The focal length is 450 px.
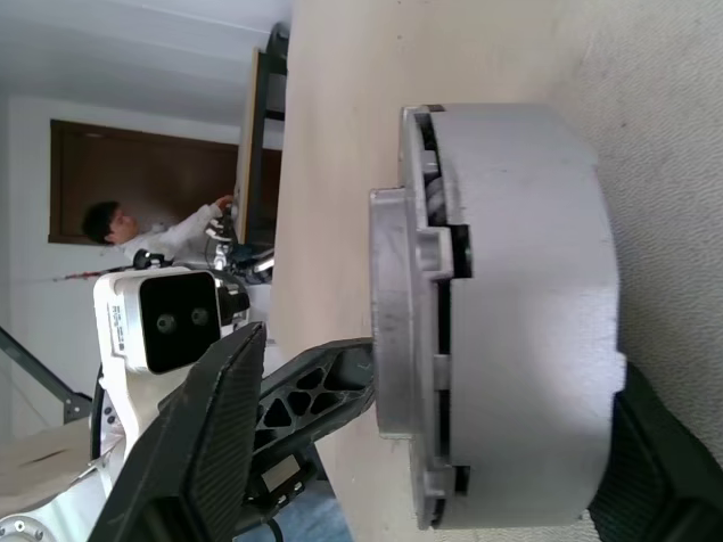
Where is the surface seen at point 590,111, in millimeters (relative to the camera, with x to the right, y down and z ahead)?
(55, -38, 108)

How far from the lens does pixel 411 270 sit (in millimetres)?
72

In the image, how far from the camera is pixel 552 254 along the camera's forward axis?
66mm

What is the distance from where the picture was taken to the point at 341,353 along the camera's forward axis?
139 millimetres

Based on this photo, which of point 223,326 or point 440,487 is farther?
point 223,326

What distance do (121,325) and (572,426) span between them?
15.7cm

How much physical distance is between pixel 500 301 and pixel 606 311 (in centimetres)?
1.5

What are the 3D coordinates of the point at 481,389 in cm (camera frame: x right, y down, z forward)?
(1.8, 1.8, 6.6)

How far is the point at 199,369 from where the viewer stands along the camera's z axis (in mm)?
81

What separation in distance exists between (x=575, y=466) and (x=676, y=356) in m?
0.03

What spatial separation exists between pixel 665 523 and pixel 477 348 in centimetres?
3.4

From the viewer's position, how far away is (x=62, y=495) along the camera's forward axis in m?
0.20

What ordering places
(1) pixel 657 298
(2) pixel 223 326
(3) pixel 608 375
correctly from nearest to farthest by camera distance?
(3) pixel 608 375 < (1) pixel 657 298 < (2) pixel 223 326

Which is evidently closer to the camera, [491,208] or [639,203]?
[491,208]

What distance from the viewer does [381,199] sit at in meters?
0.08

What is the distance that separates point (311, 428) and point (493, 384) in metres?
0.09

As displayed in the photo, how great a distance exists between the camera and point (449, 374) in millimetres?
68

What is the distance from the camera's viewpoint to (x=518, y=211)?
6.9cm

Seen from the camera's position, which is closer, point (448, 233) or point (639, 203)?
point (448, 233)

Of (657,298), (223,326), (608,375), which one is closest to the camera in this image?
(608,375)

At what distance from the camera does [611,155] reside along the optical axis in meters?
0.10

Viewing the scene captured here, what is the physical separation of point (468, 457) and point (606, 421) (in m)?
0.02

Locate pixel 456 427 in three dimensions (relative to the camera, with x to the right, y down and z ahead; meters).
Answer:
(0.014, 0.024, 0.068)
